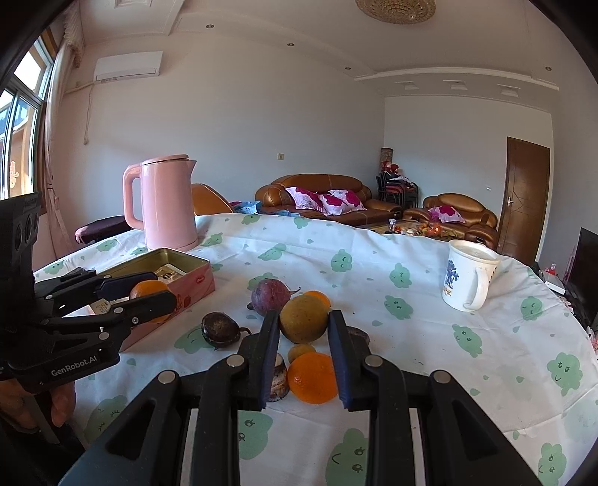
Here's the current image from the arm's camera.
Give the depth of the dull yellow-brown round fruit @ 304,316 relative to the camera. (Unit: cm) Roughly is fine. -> 11 cm
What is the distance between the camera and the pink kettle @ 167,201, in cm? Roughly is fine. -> 44 cm
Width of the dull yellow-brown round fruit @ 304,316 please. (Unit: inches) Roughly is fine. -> 1 in
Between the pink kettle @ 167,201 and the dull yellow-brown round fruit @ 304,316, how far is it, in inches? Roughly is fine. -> 19 in
